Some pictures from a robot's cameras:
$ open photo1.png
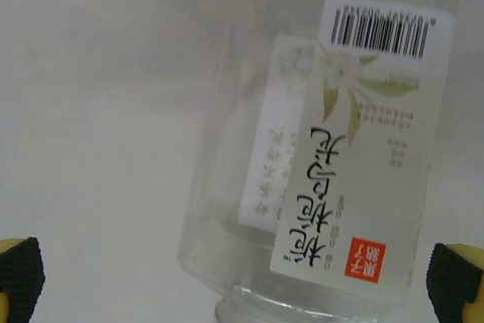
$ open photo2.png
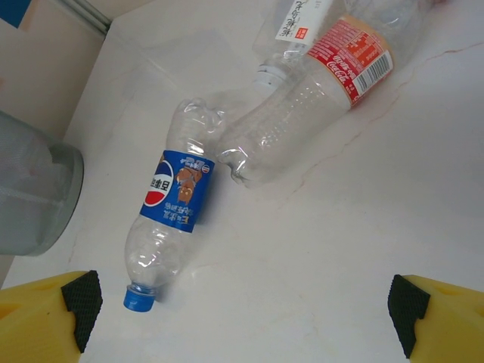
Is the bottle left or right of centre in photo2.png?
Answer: left
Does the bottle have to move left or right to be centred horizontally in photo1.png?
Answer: left
